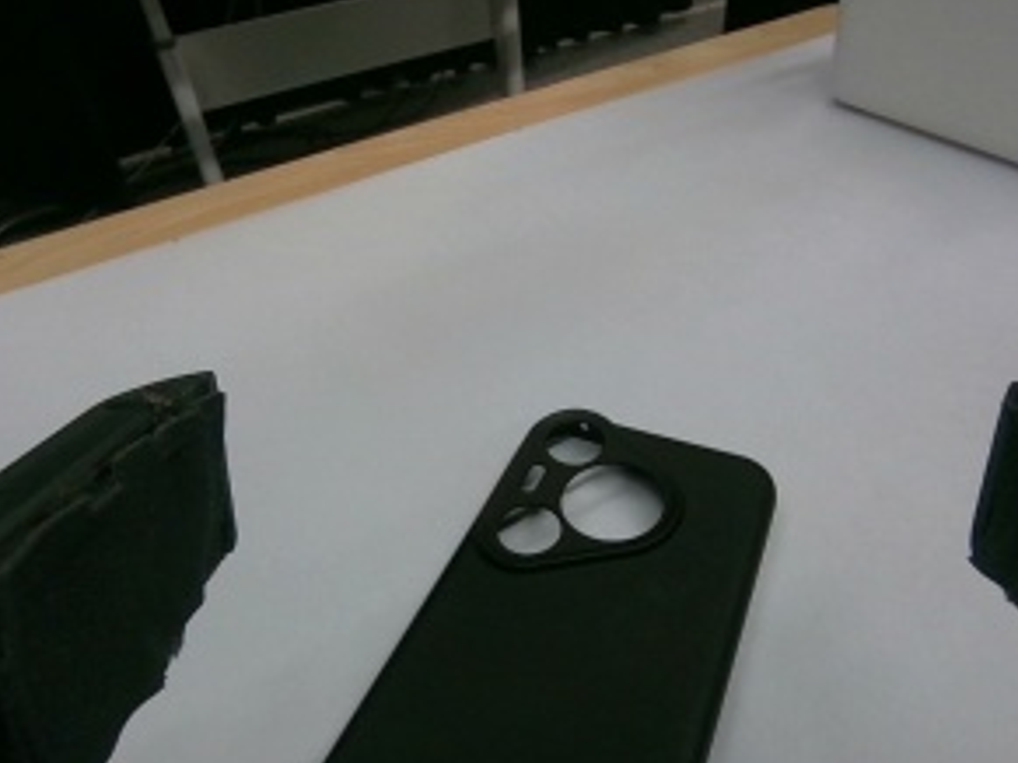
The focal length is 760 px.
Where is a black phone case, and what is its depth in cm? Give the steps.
Pixel: (543, 694)
Edges: (431, 598), (724, 680)
Span in pixels = √((724 − 431)² + (680 − 598)²) = 304 px
Real span ≈ 7.5 cm
Depth = focal length × real span / span in pixels = 760 × 7.5 / 304 = 18.8 cm
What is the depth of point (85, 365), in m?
0.297
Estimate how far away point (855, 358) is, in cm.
27.4
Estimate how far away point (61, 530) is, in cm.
6.1
